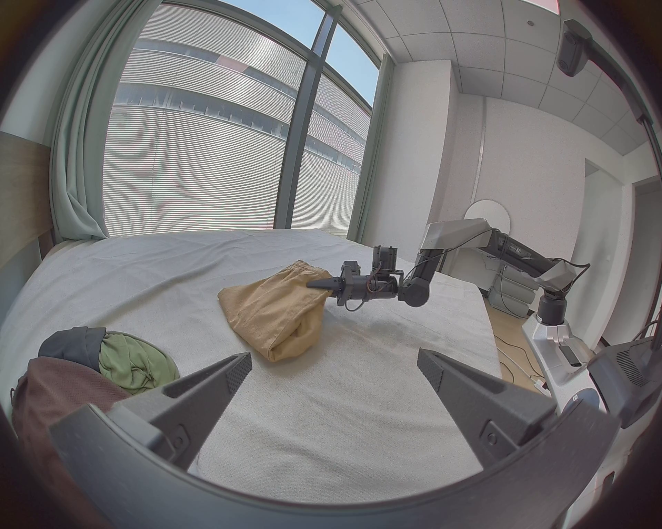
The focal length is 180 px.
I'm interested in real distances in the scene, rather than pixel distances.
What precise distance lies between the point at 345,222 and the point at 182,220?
169.7 cm

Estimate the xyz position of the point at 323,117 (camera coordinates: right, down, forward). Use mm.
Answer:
(-65, -1402, 1402)

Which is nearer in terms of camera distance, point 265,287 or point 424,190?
point 265,287

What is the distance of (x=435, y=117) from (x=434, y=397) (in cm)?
251.6

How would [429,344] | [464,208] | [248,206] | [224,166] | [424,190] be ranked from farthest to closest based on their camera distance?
[464,208]
[424,190]
[248,206]
[224,166]
[429,344]

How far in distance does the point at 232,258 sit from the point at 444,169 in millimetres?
2421

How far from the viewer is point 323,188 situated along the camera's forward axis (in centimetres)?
171.7

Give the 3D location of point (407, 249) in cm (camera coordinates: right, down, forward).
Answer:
(88.6, -17.9, 198.1)

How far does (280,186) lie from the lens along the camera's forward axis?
4.700ft

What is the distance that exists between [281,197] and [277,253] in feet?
2.797

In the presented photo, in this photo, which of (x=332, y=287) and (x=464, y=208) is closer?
(x=332, y=287)

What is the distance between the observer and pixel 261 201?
135.3 centimetres

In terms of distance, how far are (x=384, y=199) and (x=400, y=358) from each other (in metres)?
2.001

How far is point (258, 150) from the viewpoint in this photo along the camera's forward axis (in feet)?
3.790

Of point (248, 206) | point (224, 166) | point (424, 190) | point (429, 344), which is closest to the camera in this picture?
point (429, 344)

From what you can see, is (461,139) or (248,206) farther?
(461,139)

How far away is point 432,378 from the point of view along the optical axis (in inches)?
3.01

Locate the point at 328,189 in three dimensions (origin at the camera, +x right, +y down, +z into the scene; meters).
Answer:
(-0.028, -0.782, 1.770)

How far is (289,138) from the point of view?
129.6 centimetres

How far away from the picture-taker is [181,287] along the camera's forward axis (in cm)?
38.0

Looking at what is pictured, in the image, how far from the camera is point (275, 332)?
0.281 metres

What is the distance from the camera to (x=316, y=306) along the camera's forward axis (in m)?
0.347

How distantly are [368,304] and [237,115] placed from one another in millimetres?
1429
